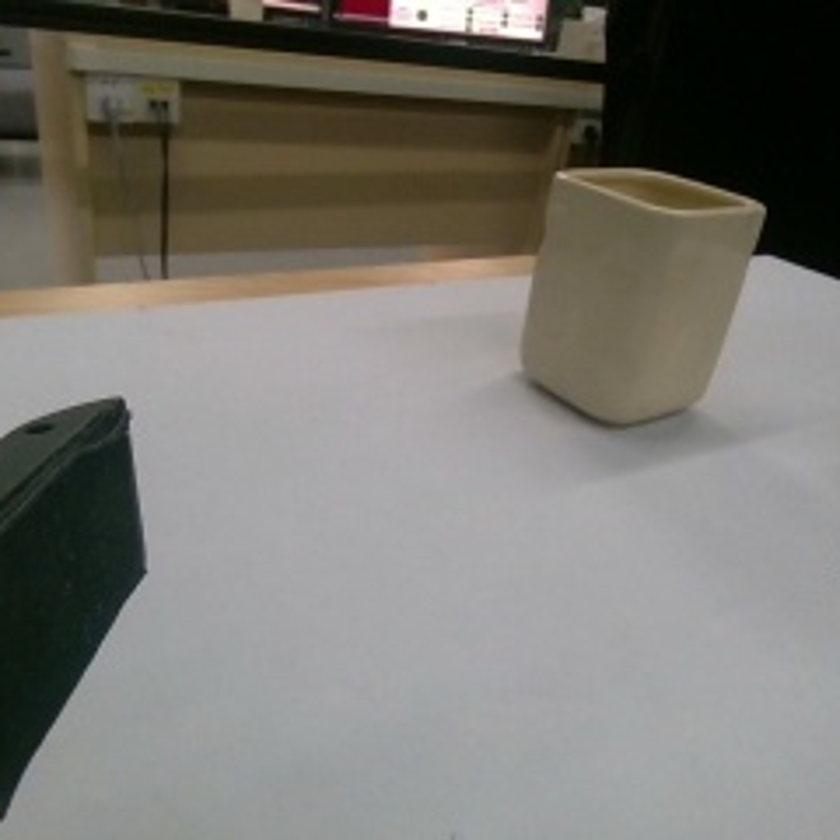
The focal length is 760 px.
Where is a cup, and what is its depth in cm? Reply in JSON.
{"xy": [649, 236], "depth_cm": 32.5}
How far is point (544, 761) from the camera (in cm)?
20.5
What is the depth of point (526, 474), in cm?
33.2
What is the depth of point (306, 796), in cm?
18.8
